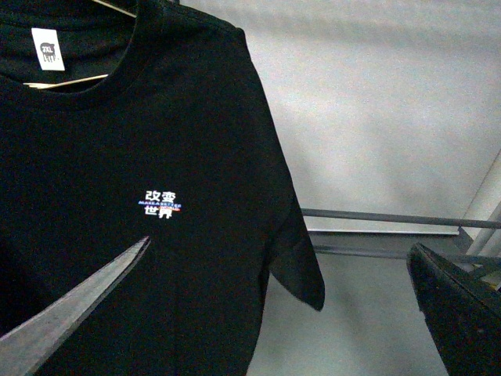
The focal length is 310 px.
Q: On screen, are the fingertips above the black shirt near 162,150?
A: no
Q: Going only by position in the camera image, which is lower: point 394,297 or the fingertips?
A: point 394,297
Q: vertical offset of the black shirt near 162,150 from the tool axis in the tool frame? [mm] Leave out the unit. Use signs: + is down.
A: 49
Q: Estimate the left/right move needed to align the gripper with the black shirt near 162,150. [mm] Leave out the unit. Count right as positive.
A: -95
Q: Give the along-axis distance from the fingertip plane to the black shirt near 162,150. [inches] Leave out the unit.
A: 8.0
